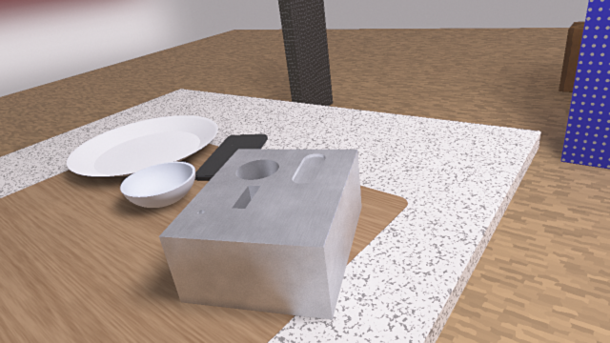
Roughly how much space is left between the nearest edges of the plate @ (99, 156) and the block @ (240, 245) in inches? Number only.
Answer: 5.9
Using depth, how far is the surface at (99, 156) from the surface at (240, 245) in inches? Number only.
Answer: 18.8
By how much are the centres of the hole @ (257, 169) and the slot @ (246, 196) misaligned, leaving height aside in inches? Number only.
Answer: 2.1
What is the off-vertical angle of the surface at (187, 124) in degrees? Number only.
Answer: 62
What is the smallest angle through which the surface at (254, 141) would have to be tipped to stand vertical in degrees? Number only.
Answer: 90
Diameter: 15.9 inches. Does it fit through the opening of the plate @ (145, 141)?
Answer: no
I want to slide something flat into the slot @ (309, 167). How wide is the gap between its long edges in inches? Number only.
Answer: 0.9
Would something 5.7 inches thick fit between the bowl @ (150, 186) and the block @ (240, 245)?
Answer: no
